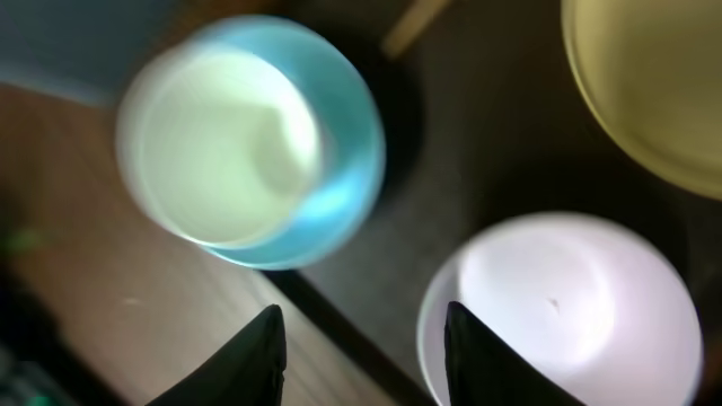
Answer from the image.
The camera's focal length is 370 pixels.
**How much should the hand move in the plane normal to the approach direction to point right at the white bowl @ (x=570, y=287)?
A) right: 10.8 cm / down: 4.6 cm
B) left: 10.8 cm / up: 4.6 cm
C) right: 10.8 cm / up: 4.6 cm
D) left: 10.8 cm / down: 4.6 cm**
A

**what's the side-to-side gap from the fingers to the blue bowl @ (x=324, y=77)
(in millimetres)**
left: 16 mm

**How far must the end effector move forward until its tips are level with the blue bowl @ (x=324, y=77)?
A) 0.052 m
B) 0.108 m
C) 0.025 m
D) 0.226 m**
B

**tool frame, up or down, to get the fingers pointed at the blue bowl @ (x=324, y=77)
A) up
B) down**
A

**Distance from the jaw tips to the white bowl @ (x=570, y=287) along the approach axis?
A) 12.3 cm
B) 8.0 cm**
B

